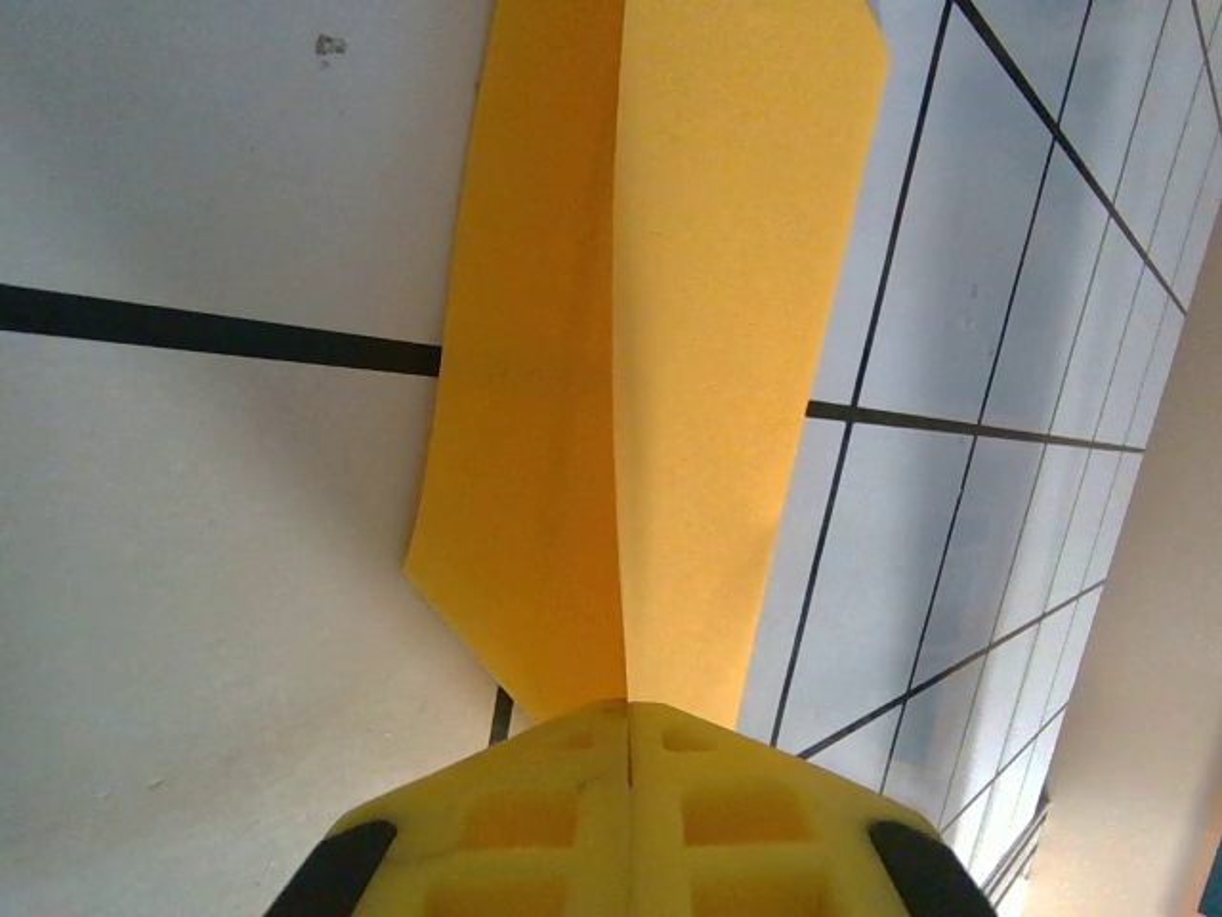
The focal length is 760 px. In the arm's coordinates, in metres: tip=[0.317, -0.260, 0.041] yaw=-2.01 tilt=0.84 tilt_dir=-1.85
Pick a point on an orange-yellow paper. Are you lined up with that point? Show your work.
Orange-yellow paper: at (669, 157)
Going straight down, the gripper lands at: (494, 662)
Offset right in the picture ≈ 0.038 m
Offset up in the picture ≈ 0.069 m
Picture right, in the arm's axes = (cos(yaw), sin(yaw)) = (cos(-2.01), sin(-2.01)) = (-0.425, -0.905)
Picture up, in the arm's axes = (-sin(yaw), cos(yaw)) = (0.905, -0.425)
Move = offset right × picture right + offset up × picture up = 0.038 × (-0.425, -0.905) + 0.069 × (0.905, -0.425) = (0.046, -0.064) m
New position = tip + move = (0.317, -0.260) + (0.046, -0.064) = (0.363, -0.324) m
Distance to move = √(0.046² + (-0.064)²) = 0.079 m
Lined up (within 0.02 m)? 0.079 ≥ 0.02, so no
